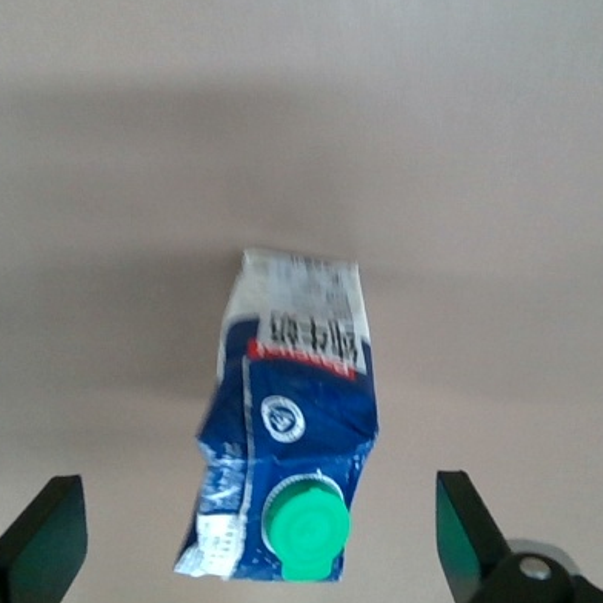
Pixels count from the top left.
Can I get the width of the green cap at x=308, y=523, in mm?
32
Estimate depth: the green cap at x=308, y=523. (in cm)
21.7
